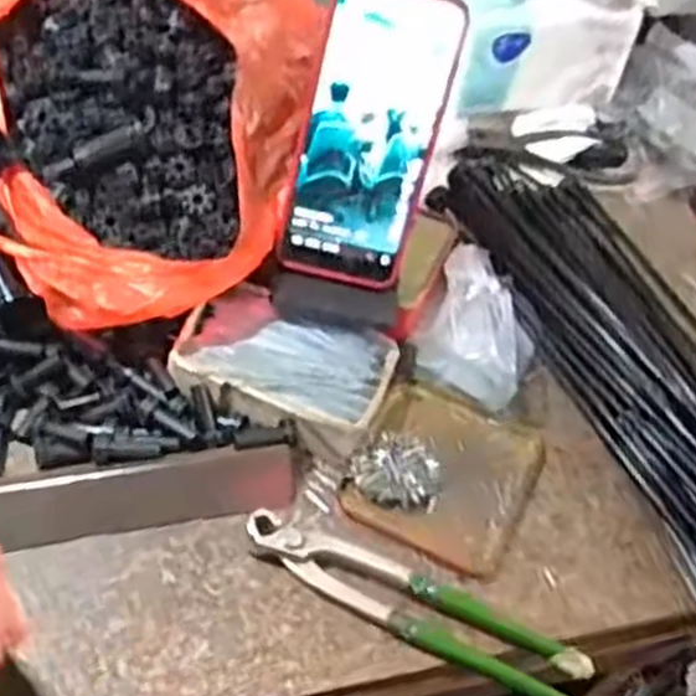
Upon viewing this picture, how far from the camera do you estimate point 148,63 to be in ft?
2.01

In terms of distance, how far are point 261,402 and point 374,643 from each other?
15.8 cm

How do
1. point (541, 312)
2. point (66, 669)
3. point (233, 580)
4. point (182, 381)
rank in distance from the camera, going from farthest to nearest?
point (541, 312) → point (182, 381) → point (233, 580) → point (66, 669)

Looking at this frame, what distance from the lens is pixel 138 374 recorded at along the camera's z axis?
0.57 metres

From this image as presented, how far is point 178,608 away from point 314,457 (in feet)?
0.45

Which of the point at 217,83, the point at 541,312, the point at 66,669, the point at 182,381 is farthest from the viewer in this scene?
the point at 541,312

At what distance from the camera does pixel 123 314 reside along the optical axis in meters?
0.54

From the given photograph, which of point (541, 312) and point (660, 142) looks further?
point (660, 142)

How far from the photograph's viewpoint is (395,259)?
605mm

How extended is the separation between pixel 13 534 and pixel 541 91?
55.8cm

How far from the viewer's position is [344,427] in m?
0.57

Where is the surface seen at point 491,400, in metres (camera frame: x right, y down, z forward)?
(0.090, 0.037, 0.622)

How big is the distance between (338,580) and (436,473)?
0.10 meters

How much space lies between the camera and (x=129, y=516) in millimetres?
749

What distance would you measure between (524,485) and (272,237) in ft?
0.73

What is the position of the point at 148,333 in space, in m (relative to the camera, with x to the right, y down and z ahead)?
(-0.125, -0.008, 0.578)

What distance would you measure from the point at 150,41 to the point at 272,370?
0.22m

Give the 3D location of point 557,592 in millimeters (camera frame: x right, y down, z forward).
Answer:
(122, 146, 556)

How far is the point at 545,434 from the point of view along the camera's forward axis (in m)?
0.64

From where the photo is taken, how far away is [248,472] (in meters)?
0.78

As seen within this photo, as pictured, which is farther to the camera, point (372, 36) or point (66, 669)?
point (372, 36)

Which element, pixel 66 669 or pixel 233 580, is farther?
pixel 233 580

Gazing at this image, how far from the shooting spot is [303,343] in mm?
598
